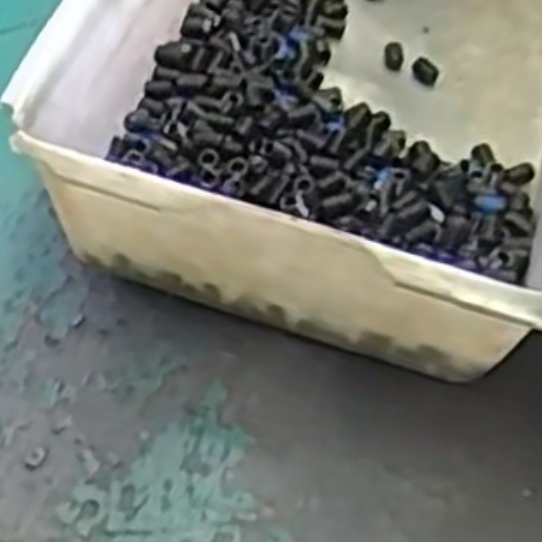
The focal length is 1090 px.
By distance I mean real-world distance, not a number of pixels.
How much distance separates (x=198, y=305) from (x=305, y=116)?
0.213ft

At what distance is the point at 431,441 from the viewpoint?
26.2cm

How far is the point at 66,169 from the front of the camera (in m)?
0.238

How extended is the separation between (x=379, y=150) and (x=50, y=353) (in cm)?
10.5

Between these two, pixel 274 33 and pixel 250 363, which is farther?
pixel 274 33

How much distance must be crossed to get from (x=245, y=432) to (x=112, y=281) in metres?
0.056

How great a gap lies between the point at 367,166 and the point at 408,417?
2.78 inches

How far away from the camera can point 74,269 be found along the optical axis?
28.7 centimetres

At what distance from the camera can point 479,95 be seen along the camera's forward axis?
13.05 inches

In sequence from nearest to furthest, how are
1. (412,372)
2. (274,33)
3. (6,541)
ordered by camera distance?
1. (6,541)
2. (412,372)
3. (274,33)

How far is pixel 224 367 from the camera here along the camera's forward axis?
27.2cm

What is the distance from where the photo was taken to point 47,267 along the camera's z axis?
0.944 feet

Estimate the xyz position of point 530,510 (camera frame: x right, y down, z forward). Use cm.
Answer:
(5.8, 5.4, 25.1)

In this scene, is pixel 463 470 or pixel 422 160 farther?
pixel 422 160

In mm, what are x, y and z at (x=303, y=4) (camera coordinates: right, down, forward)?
(10, -85, 352)

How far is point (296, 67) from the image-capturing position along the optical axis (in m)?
0.323

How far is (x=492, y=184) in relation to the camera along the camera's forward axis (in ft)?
0.985

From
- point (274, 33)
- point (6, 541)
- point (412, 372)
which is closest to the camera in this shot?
point (6, 541)

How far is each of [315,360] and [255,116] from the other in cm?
7.3

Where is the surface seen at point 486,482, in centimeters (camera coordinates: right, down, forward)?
(4.9, 4.9, 25.5)

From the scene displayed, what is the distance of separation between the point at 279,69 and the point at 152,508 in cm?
13.8

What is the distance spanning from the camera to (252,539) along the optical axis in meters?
0.243
